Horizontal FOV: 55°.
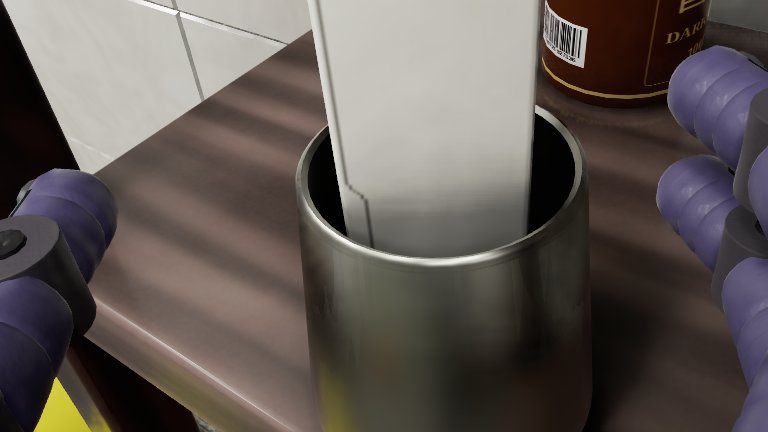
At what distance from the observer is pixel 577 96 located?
1.187 ft

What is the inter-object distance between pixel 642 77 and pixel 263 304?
0.203 metres

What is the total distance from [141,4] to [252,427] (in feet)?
2.223

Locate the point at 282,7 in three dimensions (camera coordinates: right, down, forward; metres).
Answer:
(-0.093, -0.192, 0.678)

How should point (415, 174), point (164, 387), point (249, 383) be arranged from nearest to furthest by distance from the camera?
point (415, 174) → point (249, 383) → point (164, 387)

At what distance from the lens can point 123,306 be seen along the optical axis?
28.8 cm

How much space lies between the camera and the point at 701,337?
0.252m

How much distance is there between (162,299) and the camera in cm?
28.9

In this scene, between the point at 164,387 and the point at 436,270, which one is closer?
the point at 436,270

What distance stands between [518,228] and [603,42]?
0.187 metres

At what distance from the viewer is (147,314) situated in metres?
0.284

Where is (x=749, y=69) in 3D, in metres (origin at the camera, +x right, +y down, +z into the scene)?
(0.040, -0.016, 0.080)

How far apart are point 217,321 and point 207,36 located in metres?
0.564

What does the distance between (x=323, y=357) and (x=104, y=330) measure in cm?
14.3

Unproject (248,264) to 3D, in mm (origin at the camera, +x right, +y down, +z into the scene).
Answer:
(-55, 20, 299)

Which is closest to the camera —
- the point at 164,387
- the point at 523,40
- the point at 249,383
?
the point at 523,40

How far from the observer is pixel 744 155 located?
0.076 m

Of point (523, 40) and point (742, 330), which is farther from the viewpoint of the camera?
point (523, 40)

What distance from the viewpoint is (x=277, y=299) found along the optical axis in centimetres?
28.4

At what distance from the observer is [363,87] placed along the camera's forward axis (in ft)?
0.499

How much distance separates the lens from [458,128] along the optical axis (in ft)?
0.527

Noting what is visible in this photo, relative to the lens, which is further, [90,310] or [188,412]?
[188,412]
